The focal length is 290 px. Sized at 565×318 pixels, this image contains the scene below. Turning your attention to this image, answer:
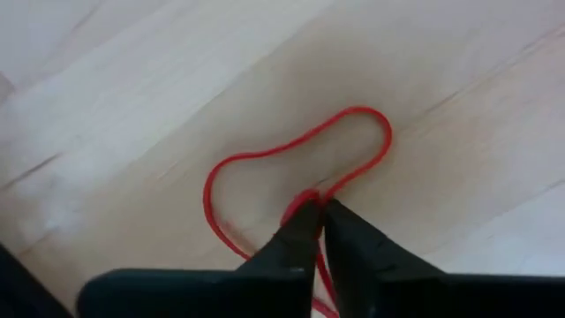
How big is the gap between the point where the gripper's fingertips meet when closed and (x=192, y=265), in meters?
0.05

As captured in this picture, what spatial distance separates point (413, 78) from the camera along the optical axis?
87 mm

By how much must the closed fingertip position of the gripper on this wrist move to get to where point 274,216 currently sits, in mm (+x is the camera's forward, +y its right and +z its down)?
(-3, -14, 1)

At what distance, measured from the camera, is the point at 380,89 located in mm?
89

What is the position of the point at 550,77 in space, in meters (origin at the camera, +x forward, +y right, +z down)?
(0.083, 0.078, -0.025)

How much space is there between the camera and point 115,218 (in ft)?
0.38

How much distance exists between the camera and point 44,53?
9.7 centimetres

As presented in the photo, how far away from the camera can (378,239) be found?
72mm

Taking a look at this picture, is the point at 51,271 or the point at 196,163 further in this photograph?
the point at 51,271

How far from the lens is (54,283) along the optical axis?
0.13 meters

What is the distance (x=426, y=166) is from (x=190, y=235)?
0.09m

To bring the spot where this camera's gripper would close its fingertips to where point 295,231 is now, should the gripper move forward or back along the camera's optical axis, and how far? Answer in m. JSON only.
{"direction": "back", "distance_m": 0.033}

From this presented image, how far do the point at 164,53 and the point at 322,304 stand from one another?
109 millimetres

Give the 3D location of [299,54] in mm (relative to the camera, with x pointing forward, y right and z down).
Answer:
(89, 5, -33)

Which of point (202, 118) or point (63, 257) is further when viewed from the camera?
point (63, 257)

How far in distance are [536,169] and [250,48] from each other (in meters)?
0.10

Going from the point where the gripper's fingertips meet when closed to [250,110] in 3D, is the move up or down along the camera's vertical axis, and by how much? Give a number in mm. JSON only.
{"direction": "up", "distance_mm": 36}

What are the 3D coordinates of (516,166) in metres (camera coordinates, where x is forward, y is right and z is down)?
(0.091, 0.075, 0.001)

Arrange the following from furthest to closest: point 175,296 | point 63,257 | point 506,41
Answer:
point 63,257 > point 506,41 > point 175,296

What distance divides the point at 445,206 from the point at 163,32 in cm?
11.0

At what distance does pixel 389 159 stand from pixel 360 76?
0.095 ft

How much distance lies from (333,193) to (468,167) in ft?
0.15

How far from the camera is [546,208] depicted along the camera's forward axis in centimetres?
9.4

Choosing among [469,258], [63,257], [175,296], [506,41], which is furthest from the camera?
[63,257]

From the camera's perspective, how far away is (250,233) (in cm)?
11.0

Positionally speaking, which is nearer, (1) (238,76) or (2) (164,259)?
(1) (238,76)

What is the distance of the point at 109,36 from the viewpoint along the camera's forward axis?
0.09 metres
